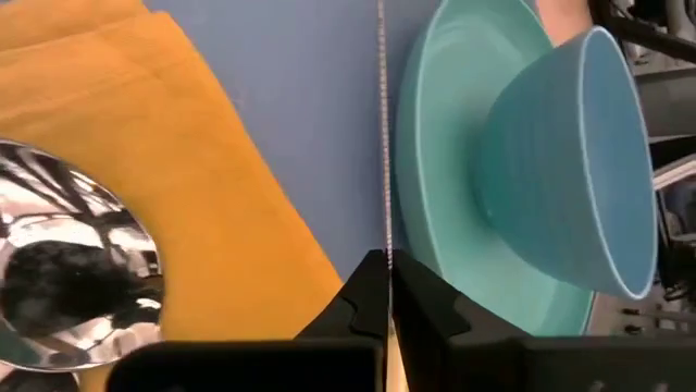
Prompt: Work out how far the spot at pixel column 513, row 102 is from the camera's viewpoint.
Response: 202 millimeters

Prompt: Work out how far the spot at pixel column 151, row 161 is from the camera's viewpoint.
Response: 113 millimeters

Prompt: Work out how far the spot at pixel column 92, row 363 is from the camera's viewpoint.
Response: 97 millimeters

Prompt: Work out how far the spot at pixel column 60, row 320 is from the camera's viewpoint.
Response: 93 millimeters

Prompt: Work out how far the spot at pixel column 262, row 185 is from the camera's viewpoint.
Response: 137 millimeters

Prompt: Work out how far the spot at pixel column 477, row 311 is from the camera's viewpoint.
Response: 66 millimeters

